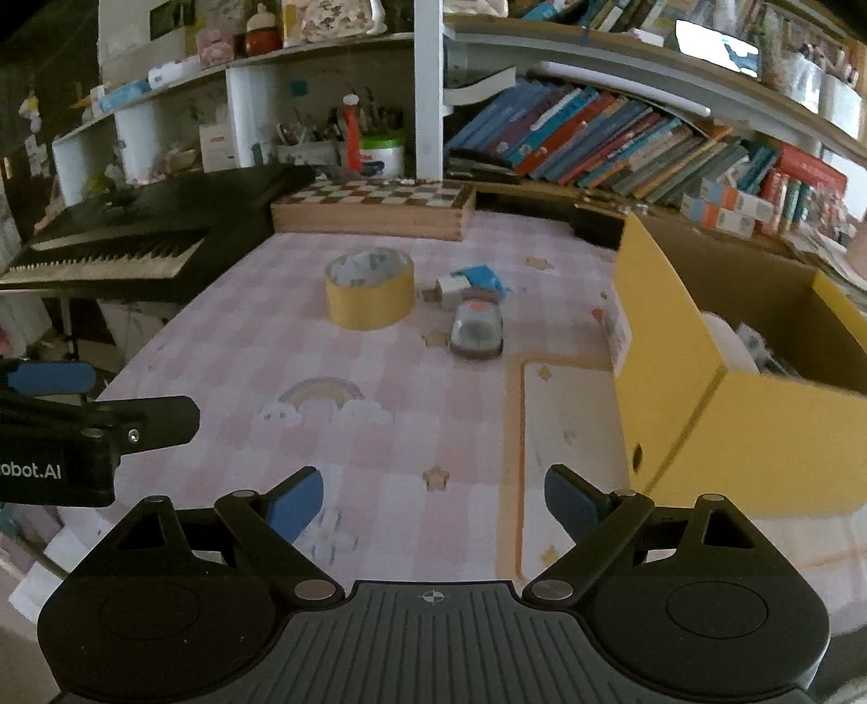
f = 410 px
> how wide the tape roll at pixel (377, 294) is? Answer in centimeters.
about 8.0 centimeters
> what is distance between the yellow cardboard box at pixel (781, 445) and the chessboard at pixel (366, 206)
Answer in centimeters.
about 51.3 centimeters
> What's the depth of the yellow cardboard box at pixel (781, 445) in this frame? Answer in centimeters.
about 15.5 centimeters
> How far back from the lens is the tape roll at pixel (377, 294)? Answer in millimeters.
about 339 millimeters
